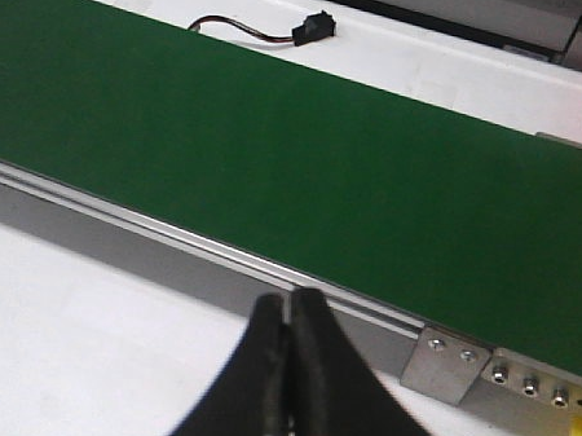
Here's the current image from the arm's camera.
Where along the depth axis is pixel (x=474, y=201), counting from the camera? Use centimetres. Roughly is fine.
36 cm.
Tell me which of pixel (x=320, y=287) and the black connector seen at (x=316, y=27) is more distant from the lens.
The black connector seen at (x=316, y=27).
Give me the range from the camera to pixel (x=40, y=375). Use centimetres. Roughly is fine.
36 cm.
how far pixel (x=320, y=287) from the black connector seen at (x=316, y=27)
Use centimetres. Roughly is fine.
29 cm.
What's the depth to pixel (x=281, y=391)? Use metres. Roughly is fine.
0.09 m.
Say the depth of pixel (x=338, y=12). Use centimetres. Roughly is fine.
57 cm.
